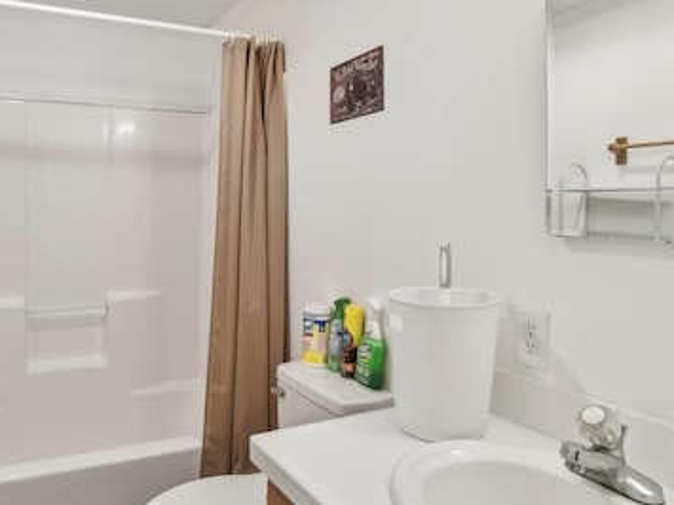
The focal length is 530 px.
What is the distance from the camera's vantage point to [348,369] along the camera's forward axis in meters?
1.62

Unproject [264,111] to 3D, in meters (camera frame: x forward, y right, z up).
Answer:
(2.04, -0.29, 0.55)

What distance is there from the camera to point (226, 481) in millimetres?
1725

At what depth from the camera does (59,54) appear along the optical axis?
7.71ft

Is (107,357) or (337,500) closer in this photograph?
(337,500)

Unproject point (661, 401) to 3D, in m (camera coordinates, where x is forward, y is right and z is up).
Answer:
(1.01, 0.54, -0.26)

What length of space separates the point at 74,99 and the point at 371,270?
5.66 feet

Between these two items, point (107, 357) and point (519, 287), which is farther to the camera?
point (107, 357)

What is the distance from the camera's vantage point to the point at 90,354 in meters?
2.45

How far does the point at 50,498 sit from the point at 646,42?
2.23m

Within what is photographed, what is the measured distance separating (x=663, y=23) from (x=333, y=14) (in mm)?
1046

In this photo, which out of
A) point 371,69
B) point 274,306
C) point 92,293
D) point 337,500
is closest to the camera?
point 337,500

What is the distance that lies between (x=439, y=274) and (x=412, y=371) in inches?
14.1

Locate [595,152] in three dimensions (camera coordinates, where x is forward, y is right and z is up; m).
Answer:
(1.10, 0.48, 0.19)

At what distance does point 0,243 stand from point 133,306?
27.0 inches

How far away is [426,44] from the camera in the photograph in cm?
145

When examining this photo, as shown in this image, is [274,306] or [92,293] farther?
[92,293]

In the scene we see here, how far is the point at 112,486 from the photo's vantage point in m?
1.97

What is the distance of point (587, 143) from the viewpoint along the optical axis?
3.66 ft

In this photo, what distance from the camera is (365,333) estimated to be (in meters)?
1.62

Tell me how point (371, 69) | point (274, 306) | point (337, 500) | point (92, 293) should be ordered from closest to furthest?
point (337, 500)
point (371, 69)
point (274, 306)
point (92, 293)

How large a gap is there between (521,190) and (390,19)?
2.20 ft

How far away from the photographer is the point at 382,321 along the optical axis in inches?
63.4
